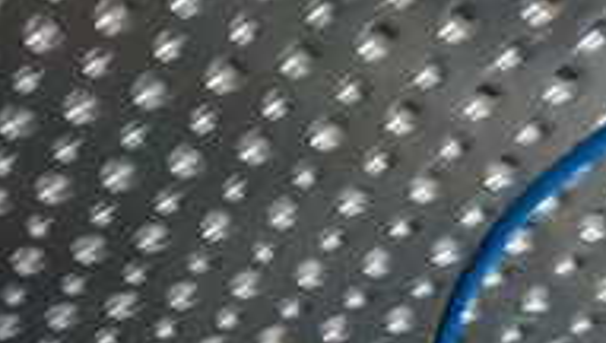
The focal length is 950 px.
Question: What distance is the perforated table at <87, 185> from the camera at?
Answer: 27.0cm

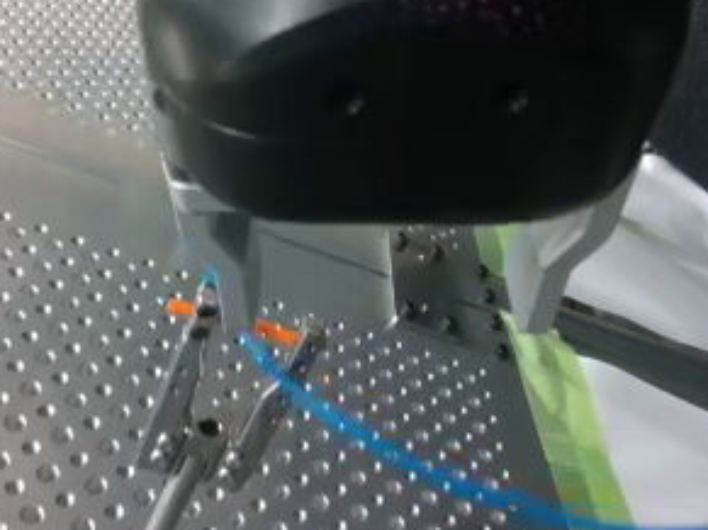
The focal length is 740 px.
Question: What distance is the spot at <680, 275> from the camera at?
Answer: 74.2cm

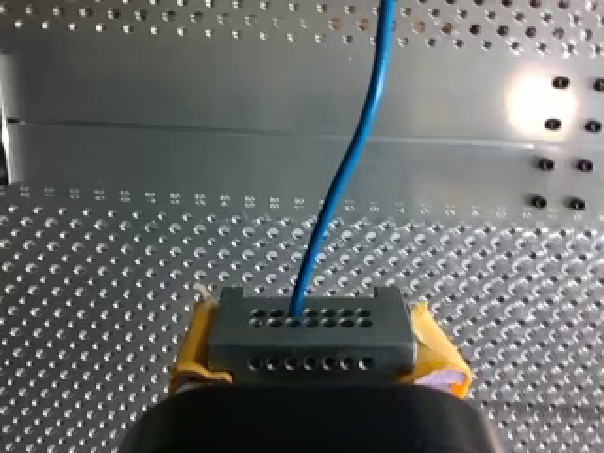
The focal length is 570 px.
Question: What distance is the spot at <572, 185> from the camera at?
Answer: 44.4cm

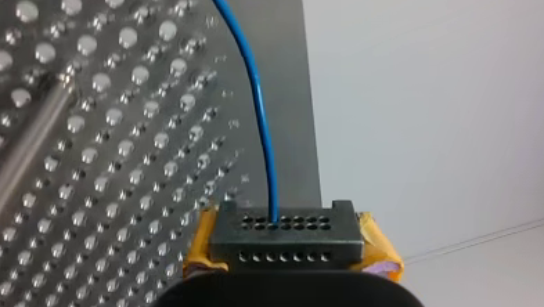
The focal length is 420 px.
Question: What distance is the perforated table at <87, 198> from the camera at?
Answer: 25.0cm

